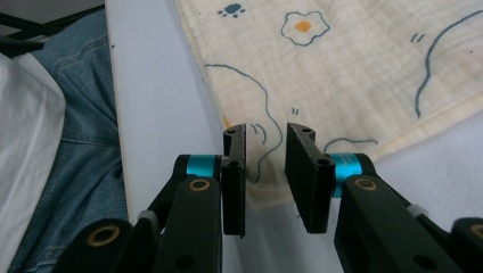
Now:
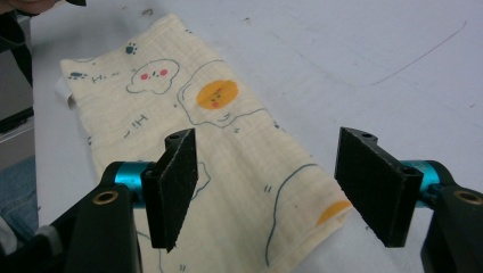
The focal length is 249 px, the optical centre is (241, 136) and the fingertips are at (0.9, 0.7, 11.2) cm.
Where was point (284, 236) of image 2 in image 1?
[446, 85]
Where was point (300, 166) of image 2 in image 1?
[473, 12]
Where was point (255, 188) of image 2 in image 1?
[395, 39]
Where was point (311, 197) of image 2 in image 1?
out of view
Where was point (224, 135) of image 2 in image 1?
out of view
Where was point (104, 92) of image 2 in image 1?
out of view
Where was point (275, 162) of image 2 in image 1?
[432, 7]
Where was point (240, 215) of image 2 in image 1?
[374, 65]
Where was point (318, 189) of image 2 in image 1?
out of view
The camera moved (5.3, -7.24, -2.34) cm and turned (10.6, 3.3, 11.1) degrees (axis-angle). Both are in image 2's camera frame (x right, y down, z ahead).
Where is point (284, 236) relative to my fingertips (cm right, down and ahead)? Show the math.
Same point in image 1: (446, 85)
Lens distortion: small
Without the rotation = (446, 85) rotated by (-10.6, -3.3, -11.1) degrees = (409, 99)
Shift in y = 99 - 236 = -137 px
Pixels from centre = 99 - 136 = -37 px
Depth = (focal length × move down - pixels from centre × move ahead) / shift = (249 × (-7.24) - (-37) × (-2.34)) / (-137) = (-1802.76 - 86.58) / (-137) = -1889.34 / (-137) = 13.8 cm
Right of the camera = (x - centre x) × depth / focal length = (284 - 241) × 13.8 / 249 = 2.4 cm
Down from the camera = (y - centre y) × depth / focal length = (236 - 136) × 13.8 / 249 = 5.5 cm
Offset = (right, down, depth) - fingertips = (2.4, 5.5, 13.8) - (0.9, 0.7, 11.2) = (1.5, 4.8, 2.6) cm
Between the fingers? no
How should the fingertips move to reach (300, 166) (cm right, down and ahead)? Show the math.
Same point in image 1: (473, 12)
Lens distortion: small
Without the rotation = (473, 12) rotated by (-10.6, -3.3, -11.1) degrees = (411, 34)
Shift in y = 34 - 166 = -132 px
Pixels from centre = 34 - 136 = -102 px
Depth = (focal length × move down - pixels from centre × move ahead) / shift = (249 × (-7.24) - (-102) × (-2.34)) / (-132) = (-1802.76 - 238.68) / (-132) = -2041.44 / (-132) = 15.5 cm
Right of the camera = (x - centre x) × depth / focal length = (300 - 241) × 15.5 / 249 = 3.7 cm
Down from the camera = (y - centre y) × depth / focal length = (166 - 136) × 15.5 / 249 = 1.9 cm
Offset = (right, down, depth) - fingertips = (3.7, 1.9, 15.5) - (0.9, 0.7, 11.2) = (2.8, 1.2, 4.3) cm
Between the fingers? no
